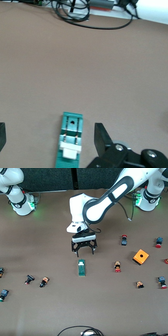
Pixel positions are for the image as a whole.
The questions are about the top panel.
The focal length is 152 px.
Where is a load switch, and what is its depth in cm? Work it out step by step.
Position in the image: (70, 141)
Edges: (59, 139), (81, 143)
Span in the image = √((81 - 59)² + (143 - 139)²) = 22 px
Physical span ≈ 4.4 cm
Distance = focal length · physical span / span in the image = 152 · 4.4 / 22 = 30.4 cm
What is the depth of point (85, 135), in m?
0.327
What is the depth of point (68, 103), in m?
0.366
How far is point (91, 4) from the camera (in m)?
0.572
